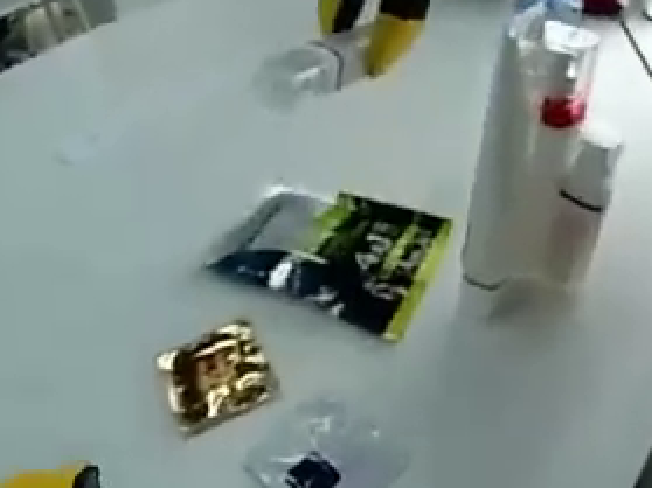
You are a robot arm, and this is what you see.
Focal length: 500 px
In this photo, of pixel [129, 412] and pixel [618, 423], the more distant one is pixel [129, 412].
Between pixel [634, 372] and pixel [559, 159], the distance is 13.9 centimetres.
Looking through the camera, pixel [634, 372] is about 25.3 centimetres away.
Relative to the camera, pixel [262, 442] sits at a depth of 25.1 centimetres.
The segment joining pixel [262, 442] and pixel [230, 183] has a length of 24.7 centimetres.
Relative to the camera, pixel [559, 159] sits at a depth of 24.5 centimetres.
From the lens, pixel [384, 87] is about 55.2 centimetres away.
As far as I can tell, pixel [230, 183] is 43.1 centimetres from the camera.
